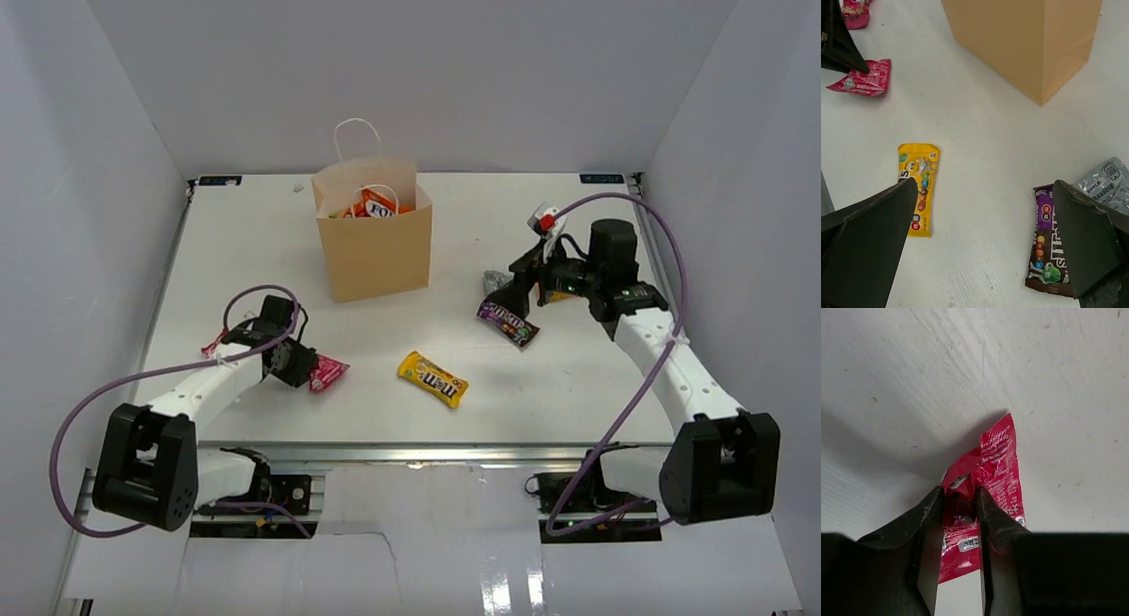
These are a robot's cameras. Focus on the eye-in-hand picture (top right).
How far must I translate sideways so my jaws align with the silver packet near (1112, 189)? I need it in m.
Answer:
right 0.151
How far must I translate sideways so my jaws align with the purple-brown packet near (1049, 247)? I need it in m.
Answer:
right 0.072
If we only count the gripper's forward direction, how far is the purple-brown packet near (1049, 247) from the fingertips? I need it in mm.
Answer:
25
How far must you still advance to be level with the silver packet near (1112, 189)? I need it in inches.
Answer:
3.3
